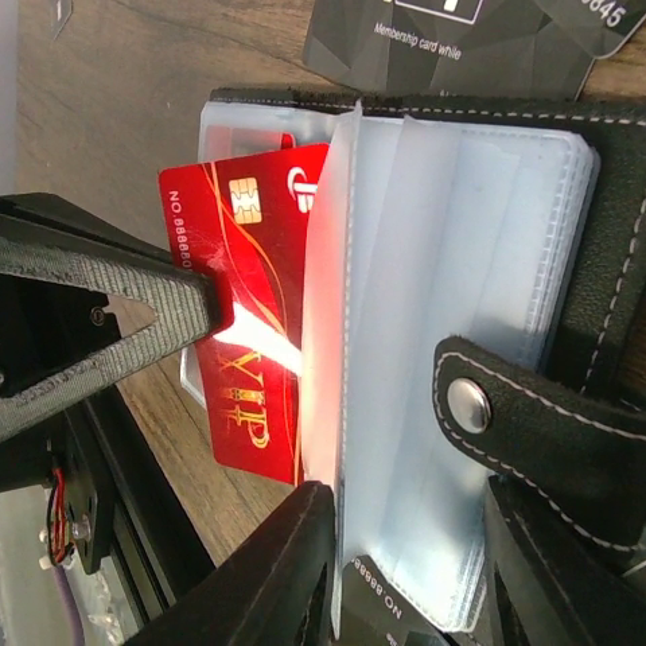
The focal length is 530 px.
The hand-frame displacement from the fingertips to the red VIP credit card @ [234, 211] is 4.5 centimeters left, 4.1 centimeters up and 6.1 centimeters forward.
